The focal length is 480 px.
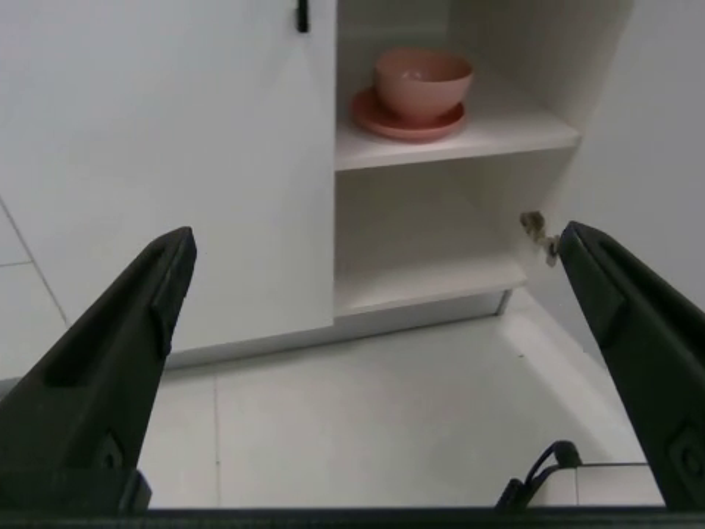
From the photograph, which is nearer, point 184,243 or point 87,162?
point 184,243

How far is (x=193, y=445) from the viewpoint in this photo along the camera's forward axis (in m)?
0.731

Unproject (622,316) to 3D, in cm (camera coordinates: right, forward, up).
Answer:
(5.7, 10.2, -1.1)

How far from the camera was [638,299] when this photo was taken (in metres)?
0.099

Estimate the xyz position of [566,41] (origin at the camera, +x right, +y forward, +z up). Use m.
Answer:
(0.305, 0.692, 0.318)

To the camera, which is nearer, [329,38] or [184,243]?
[184,243]

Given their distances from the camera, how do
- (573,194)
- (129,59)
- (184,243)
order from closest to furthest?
(184,243) < (129,59) < (573,194)

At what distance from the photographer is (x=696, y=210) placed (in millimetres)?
559

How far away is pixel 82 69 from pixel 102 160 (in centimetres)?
9.8

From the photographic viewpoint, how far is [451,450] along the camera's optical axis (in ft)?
2.444

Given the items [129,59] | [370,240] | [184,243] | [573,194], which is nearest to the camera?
[184,243]

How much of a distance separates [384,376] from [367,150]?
15.70 inches

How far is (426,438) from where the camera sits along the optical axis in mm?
757

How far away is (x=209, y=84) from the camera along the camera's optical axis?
19.62 inches

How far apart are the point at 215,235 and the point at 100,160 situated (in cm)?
15.7

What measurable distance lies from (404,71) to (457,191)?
35.6 cm

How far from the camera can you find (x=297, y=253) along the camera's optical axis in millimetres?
663

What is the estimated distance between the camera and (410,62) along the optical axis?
0.728 meters

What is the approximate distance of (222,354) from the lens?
0.830 meters

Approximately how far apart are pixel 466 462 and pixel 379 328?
27.7 cm

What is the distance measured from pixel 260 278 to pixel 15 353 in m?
0.367

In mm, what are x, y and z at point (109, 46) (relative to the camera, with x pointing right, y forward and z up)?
(-233, 456, 209)
